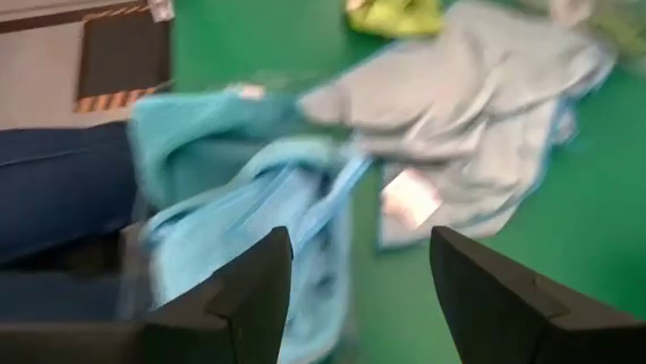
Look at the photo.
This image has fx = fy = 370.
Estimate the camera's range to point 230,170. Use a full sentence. Relative to the camera, point 230,170 sits at a depth of 30.7 centimetres.
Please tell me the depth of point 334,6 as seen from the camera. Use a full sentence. From the viewpoint of this photo, point 334,6 is 47.4 centimetres away.
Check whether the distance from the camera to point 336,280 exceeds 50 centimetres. Nope
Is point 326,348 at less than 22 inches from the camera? Yep
